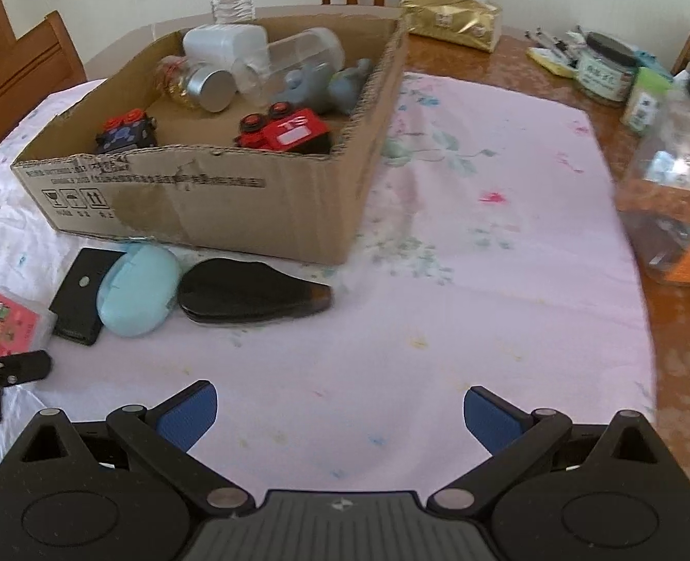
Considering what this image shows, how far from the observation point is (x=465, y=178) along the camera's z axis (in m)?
0.262

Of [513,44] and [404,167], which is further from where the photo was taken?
[513,44]

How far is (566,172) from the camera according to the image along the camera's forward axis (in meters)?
0.270

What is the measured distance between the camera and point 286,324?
200 millimetres

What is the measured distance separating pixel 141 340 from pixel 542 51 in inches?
22.67

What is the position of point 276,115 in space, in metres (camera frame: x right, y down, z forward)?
(-0.045, -0.109, 0.235)

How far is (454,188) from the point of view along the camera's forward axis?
256 mm

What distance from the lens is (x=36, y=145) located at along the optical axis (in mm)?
210

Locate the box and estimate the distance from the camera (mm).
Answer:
[229, 201], 184 mm

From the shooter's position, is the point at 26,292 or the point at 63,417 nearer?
the point at 63,417

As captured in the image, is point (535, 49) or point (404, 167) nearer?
point (404, 167)

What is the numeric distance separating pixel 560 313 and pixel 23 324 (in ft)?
1.097

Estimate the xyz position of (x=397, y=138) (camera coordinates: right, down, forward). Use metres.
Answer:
(0.041, -0.114, 0.290)

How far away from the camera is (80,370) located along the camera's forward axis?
18.5 cm

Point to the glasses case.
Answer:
[252, 292]

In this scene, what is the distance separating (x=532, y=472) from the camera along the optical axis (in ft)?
0.209

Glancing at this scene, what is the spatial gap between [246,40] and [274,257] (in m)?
0.215

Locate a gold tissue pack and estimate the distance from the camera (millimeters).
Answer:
[452, 16], 396 millimeters

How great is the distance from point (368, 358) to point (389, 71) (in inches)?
7.62

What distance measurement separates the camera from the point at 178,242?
226 mm
